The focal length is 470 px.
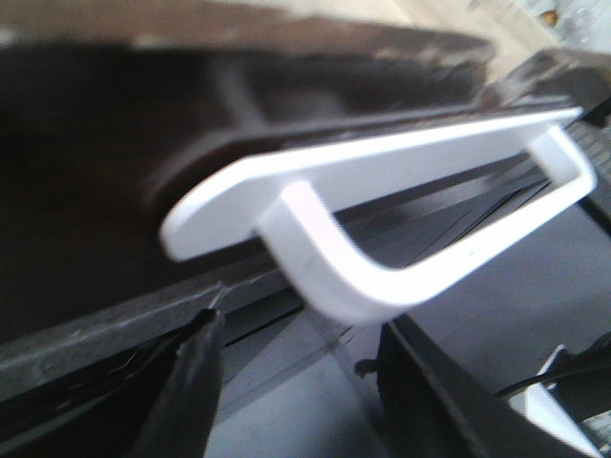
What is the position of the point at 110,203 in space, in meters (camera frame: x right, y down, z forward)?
(-0.027, -0.001, 0.066)

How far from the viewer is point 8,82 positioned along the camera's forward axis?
4.1 cm

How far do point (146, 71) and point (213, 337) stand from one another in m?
0.065

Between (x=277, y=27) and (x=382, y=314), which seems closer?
(x=277, y=27)

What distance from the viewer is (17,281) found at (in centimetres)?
7.2

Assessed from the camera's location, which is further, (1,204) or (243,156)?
(243,156)

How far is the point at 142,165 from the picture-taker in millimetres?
62

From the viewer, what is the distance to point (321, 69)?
68 mm

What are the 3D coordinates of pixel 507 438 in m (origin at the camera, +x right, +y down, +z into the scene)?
(0.028, 0.032, 0.066)

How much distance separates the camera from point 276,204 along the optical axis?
8.4 centimetres

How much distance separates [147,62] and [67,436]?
51 millimetres

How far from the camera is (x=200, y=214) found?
0.072 metres

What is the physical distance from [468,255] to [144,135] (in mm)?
85

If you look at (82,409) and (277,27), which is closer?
(277,27)

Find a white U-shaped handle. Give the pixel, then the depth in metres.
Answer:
(382,287), 0.089 metres

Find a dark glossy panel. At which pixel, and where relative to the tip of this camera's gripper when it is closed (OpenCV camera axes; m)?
[96,172], offset (-0.025, -0.038, -0.058)

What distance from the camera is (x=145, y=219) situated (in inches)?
2.96

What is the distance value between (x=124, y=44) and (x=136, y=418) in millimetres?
52

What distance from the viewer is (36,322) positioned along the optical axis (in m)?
0.092
